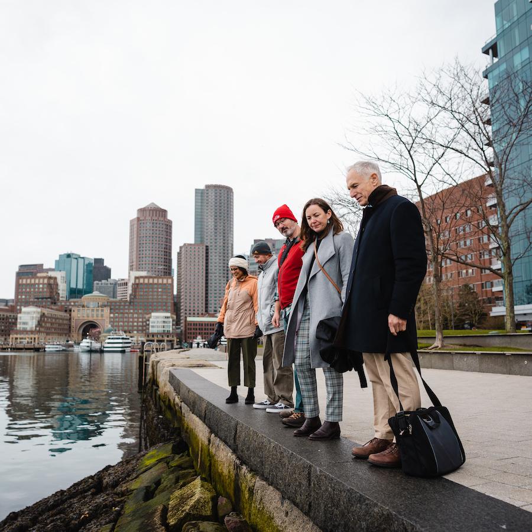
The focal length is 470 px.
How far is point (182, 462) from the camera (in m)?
6.074
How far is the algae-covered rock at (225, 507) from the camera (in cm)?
385.4
